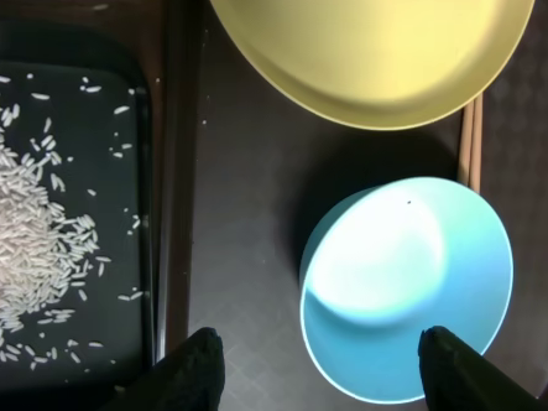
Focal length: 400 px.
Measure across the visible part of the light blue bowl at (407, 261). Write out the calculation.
Real span ≈ 11.4 cm
Opposite edges: (303, 290), (510, 290)
Apparent span = 510 − 303 = 207 px
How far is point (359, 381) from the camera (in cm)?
21.4
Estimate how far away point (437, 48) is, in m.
0.228
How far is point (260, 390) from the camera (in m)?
0.237
